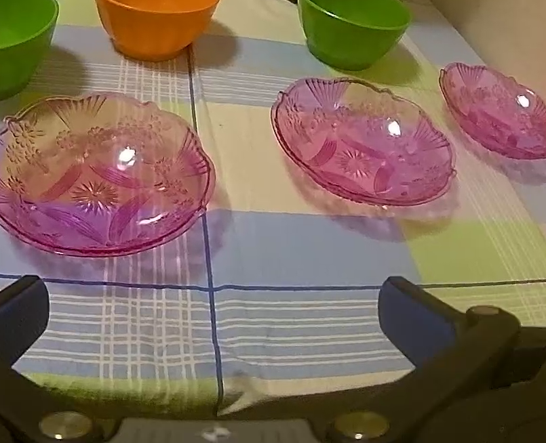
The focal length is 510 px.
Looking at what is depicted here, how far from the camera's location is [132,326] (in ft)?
1.075

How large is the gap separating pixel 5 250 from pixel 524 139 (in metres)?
0.586

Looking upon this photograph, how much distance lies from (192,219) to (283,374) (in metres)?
0.125

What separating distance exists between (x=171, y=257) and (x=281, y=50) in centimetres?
34.9

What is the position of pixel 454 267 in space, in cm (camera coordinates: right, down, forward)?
(16.0, 4.3, 42.7)

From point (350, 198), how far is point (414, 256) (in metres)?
0.078

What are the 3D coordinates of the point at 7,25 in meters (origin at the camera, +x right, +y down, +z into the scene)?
(-0.286, -0.208, 0.462)

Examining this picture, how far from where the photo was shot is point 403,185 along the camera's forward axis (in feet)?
1.538

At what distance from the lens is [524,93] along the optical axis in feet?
1.983

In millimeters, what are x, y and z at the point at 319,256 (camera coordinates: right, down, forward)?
(37, 28, 404)

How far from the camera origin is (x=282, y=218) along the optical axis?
422 millimetres

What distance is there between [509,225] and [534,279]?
0.223 feet

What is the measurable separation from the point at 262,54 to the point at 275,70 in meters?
0.036

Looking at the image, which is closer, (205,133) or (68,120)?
(68,120)

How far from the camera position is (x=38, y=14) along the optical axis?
451 mm

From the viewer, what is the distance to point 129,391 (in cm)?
29.6

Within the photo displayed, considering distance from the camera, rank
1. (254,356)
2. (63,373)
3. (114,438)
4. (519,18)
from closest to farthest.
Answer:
(114,438)
(63,373)
(254,356)
(519,18)

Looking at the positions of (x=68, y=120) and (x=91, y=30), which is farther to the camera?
(x=91, y=30)

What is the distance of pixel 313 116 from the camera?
0.501m

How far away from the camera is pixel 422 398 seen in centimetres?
7.2

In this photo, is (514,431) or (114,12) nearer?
(514,431)

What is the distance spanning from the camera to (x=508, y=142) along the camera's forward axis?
1.903 ft

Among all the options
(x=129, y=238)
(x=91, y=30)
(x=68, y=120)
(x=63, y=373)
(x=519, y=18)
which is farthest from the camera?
(x=519, y=18)
